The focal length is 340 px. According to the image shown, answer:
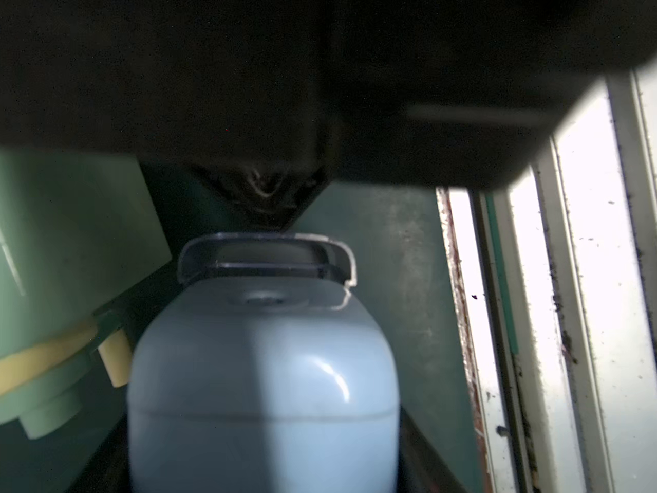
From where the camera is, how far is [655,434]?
14.9cm

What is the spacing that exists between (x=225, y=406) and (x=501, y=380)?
0.137m

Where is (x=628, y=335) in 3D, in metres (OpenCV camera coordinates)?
(0.105, 0.029, 0.147)

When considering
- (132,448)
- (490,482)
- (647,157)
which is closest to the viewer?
(132,448)

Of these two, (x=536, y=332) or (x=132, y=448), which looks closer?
(x=132, y=448)

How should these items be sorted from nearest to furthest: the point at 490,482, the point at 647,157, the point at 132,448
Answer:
the point at 132,448, the point at 647,157, the point at 490,482

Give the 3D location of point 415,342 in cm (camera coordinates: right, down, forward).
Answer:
(3.2, 3.4, 14.3)

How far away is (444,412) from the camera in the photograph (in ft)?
0.477

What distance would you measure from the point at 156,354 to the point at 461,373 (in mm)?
118

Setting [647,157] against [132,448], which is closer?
[132,448]

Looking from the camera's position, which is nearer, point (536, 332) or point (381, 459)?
point (381, 459)

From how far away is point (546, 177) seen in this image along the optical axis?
143 millimetres

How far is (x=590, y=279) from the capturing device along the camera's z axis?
145 mm

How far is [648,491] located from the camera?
0.151m

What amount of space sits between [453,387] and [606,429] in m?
0.054

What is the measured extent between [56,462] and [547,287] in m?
0.212

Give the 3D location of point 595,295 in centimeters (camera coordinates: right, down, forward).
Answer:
(9.4, 1.5, 14.5)

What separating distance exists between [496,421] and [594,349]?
4.6 cm

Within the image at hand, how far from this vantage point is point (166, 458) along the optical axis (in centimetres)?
6.4

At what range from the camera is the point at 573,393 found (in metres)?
0.150

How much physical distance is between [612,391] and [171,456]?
0.155 meters

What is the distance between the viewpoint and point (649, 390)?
0.148 meters

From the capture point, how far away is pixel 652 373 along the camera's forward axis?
0.148 meters
